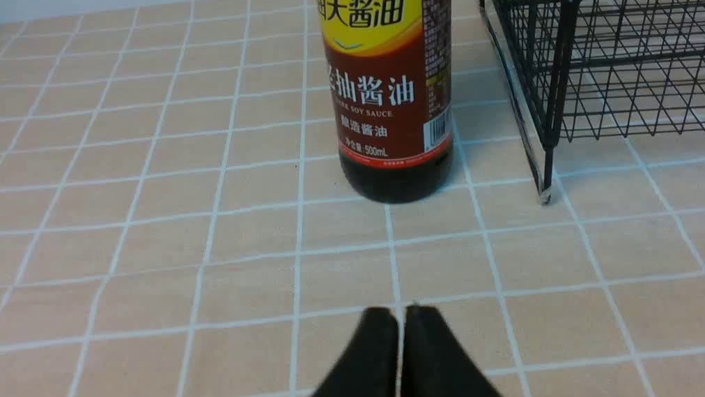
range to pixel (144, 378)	28.5 centimeters
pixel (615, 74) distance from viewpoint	41.8 centimeters
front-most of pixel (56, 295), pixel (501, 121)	pixel (56, 295)
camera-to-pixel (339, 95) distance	32.0 centimeters
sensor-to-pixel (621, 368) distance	26.4 centimeters
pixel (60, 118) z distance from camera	45.1 centimeters
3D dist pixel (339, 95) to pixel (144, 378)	16.1 centimeters
